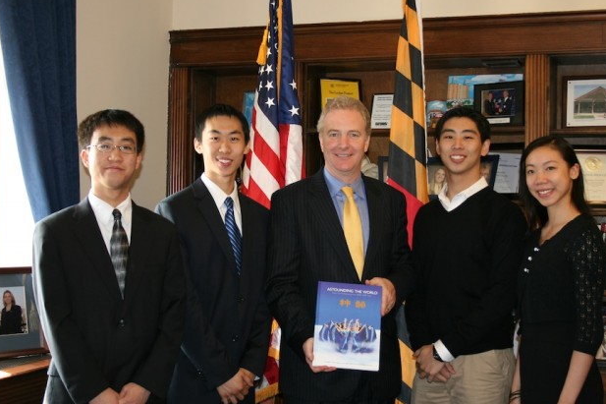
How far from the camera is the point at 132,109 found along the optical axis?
3.65 m

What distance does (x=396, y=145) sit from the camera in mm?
3119

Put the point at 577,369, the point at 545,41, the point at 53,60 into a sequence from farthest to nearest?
the point at 545,41 → the point at 53,60 → the point at 577,369

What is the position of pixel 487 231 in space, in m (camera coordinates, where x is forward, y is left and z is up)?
(2.35, -0.62, -0.10)

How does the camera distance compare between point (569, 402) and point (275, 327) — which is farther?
point (275, 327)

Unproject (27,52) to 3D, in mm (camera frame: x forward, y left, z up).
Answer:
(2717, 1070, 579)

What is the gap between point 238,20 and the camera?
3969mm

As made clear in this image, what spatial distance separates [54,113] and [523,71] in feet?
7.85

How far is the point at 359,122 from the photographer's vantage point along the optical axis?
2260 millimetres

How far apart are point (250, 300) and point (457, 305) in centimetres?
69

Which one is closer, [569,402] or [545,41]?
[569,402]

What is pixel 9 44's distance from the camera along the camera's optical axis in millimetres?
2674

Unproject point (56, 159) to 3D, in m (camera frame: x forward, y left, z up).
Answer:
(2.80, 0.98, 0.17)

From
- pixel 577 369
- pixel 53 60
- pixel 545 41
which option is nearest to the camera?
pixel 577 369

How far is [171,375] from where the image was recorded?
2.11 meters

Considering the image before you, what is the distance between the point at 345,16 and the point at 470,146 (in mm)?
1640

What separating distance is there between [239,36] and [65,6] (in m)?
1.16

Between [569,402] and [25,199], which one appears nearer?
[569,402]

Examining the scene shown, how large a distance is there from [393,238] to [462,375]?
0.52 metres

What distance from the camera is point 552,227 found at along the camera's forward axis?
228 centimetres

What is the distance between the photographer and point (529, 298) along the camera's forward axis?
7.26ft

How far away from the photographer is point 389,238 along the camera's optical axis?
2.26 metres

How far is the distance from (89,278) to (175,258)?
0.87 ft
